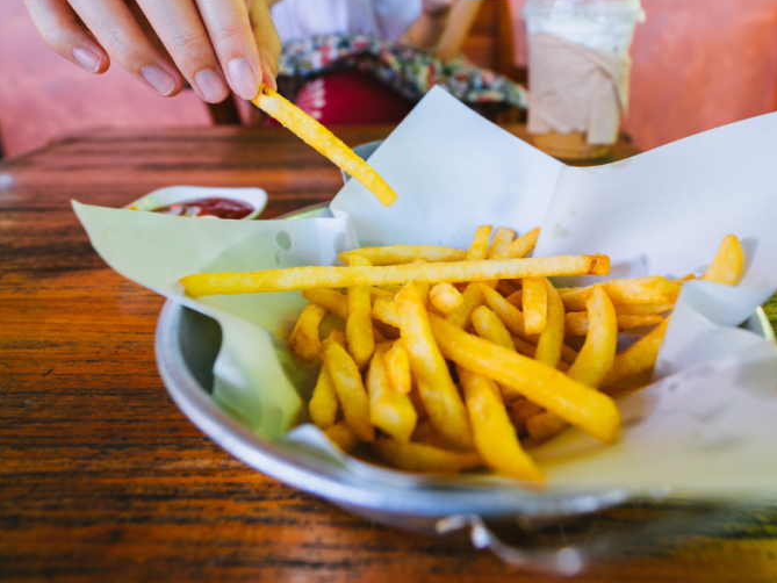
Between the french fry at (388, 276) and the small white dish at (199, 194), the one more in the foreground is the french fry.
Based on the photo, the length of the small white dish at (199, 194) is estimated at 7.7 cm.
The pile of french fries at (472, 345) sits 18.4 cm from the camera.
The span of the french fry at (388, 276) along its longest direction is 13.6 cm.
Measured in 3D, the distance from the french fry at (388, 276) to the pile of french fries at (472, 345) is 3.6 cm.
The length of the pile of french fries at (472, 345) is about 16.6 cm.
